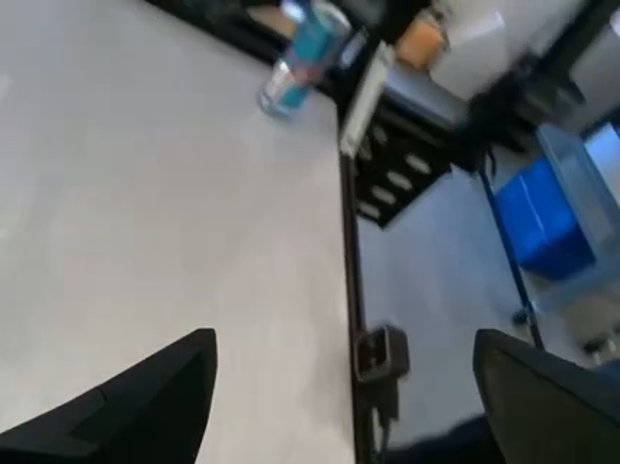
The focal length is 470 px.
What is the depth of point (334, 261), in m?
0.519
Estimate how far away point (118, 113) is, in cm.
46.6
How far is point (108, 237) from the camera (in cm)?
39.0
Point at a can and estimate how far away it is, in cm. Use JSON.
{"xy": [320, 35], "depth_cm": 52.0}
